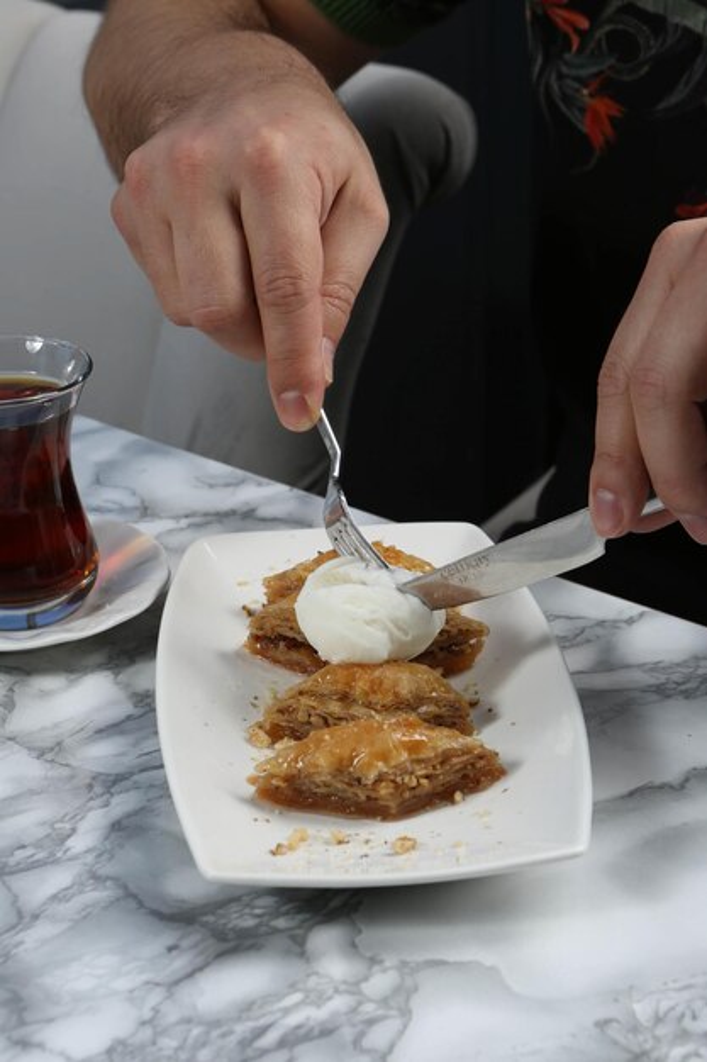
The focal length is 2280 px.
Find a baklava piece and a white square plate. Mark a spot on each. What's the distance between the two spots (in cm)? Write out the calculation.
Baklava piece: pixel (378, 767), depth ~ 76.5 cm
White square plate: pixel (367, 855), depth ~ 74.0 cm
Difference in the image plane ~ 2.6 cm
Depth difference = 76.5 - 74.0 = 2.5 cm
Straight-line distance = sqrt(difference in the image plane**2 + depth difference**2) = sqrt(2.6**2 + 2.5**2) = 3.6 cm
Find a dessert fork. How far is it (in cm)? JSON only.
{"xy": [339, 508], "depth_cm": 92.5}
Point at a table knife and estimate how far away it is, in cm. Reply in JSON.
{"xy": [514, 560], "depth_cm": 84.6}
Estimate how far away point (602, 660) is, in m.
0.887
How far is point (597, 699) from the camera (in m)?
0.857
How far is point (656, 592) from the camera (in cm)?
115.8
